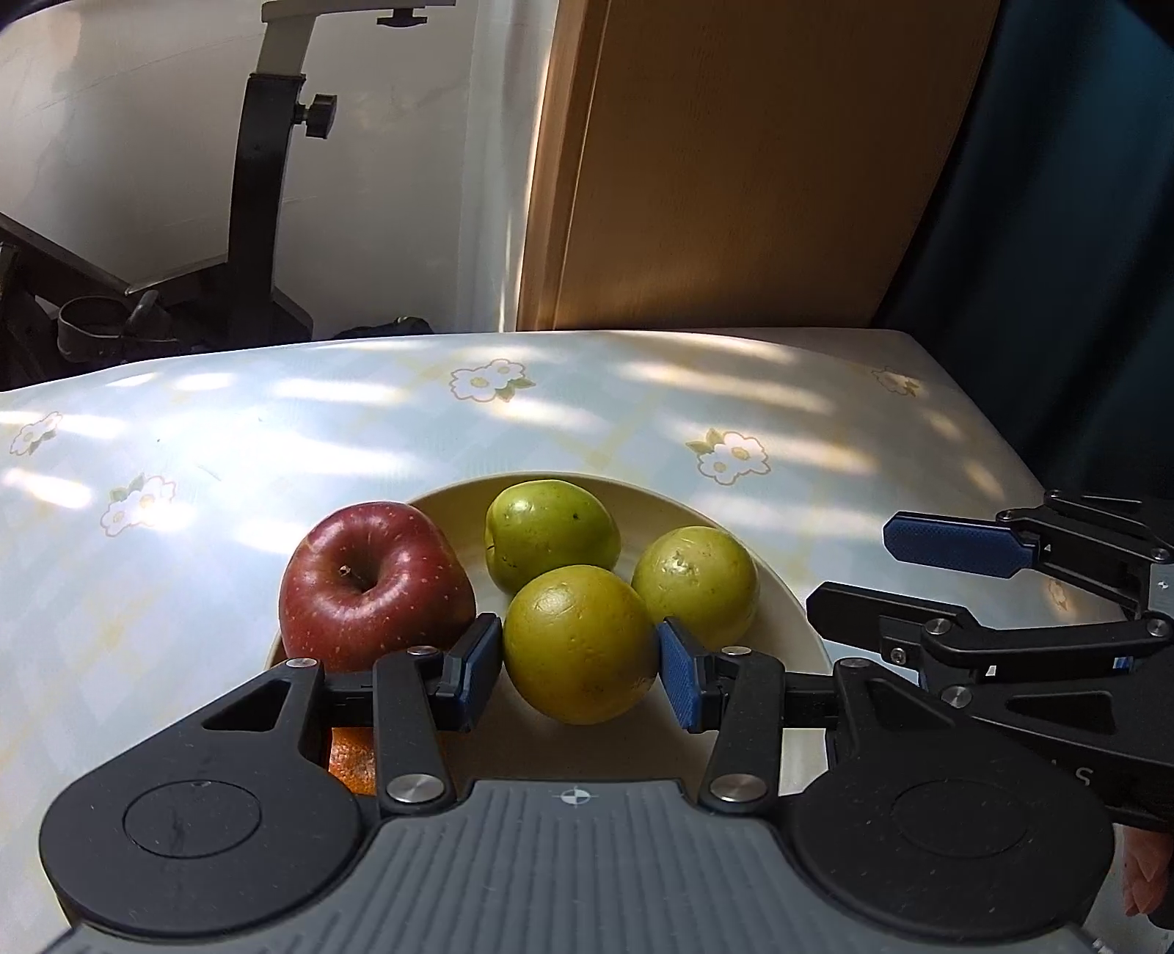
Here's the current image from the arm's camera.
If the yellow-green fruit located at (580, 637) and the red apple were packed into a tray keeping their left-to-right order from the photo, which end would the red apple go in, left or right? Left.
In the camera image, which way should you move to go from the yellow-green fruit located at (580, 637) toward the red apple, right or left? Left.
